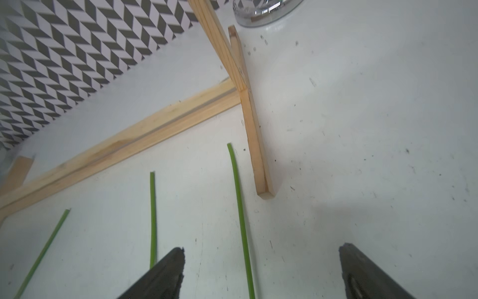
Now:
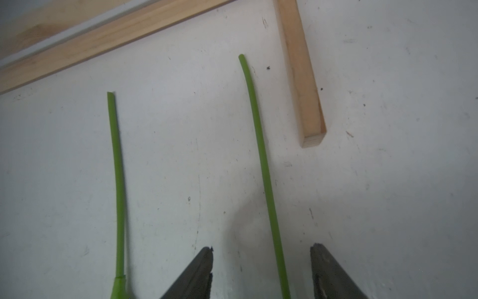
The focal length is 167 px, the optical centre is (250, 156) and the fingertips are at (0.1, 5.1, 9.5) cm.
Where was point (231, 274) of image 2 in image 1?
[221, 293]
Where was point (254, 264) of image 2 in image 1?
[236, 284]
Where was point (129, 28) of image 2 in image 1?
[165, 132]
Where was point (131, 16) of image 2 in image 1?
[167, 127]
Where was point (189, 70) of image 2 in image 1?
[198, 154]
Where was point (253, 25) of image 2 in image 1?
[235, 124]
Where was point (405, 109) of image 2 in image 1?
[324, 169]
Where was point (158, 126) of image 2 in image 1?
[179, 192]
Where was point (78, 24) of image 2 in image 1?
[138, 135]
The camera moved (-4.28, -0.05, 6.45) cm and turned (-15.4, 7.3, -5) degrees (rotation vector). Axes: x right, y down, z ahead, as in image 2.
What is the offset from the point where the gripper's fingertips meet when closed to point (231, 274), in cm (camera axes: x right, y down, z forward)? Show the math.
In image 1: (221, 293)
Lens distortion: small
Corrected for the turn = (221, 293) rotated by (15.4, -7.3, 5) degrees = (196, 230)
Shift in y = 230 - 274 = -44 px
Pixels from centre = 230 - 156 = 74 px
Depth = (focal length * move down - pixels from centre * move ahead) / shift = (167 * (-0.05) - 74 * 6.45) / (-44) = (-8.35 - 477.3) / (-44) = -485.65 / (-44) = 11.0 cm
Right of the camera ≈ -1.3 cm
Down from the camera ≈ 7.3 cm
Offset = (right, down, depth) - fingertips = (-1.3, 7.3, 11.0) - (0.1, 5.1, 9.5) = (-1.4, 2.2, 1.5) cm
Between the fingers? no
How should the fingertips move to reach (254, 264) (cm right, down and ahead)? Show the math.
In image 1: (236, 284)
Lens distortion: small
Corrected for the turn = (236, 284) rotated by (15.4, -7.3, 5) degrees = (210, 223)
Shift in x = 210 - 254 = -44 px
Pixels from centre = 210 - 250 = -40 px
Depth = (focal length * move right - pixels from centre * move ahead) / shift = (167 * (-4.28) - (-40) * 6.45) / (-44) = (-714.76 - (-258)) / (-44) = -456.76 / (-44) = 10.4 cm
Right of the camera ≈ 0.2 cm
Down from the camera ≈ 6.3 cm
Offset = (right, down, depth) - fingertips = (0.2, 6.3, 10.4) - (0.1, 5.1, 9.5) = (0.1, 1.2, 0.9) cm
Between the fingers? maybe
